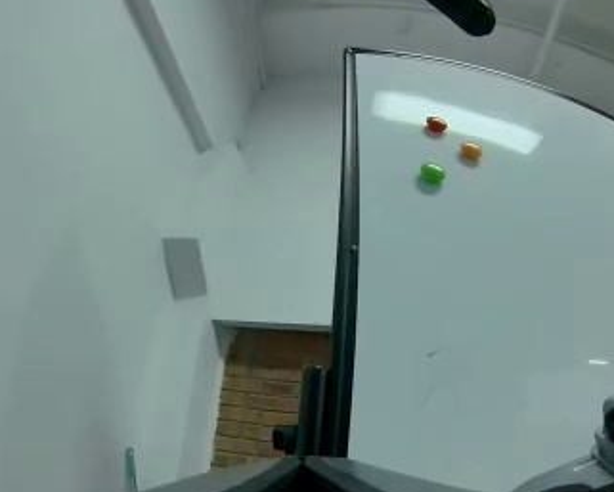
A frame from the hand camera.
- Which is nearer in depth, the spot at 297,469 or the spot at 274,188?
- The spot at 297,469.
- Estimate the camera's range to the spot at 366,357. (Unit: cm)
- 21.1 cm.
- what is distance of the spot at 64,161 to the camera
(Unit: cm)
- 56.4 cm.
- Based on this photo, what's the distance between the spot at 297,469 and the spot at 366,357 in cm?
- 13.9 cm.
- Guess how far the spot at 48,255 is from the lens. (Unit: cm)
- 51.3 cm.
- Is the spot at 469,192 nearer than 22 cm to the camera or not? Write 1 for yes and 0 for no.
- 0
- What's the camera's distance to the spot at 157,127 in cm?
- 92.7 cm.
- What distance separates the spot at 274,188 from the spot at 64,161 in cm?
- 83.4 cm.
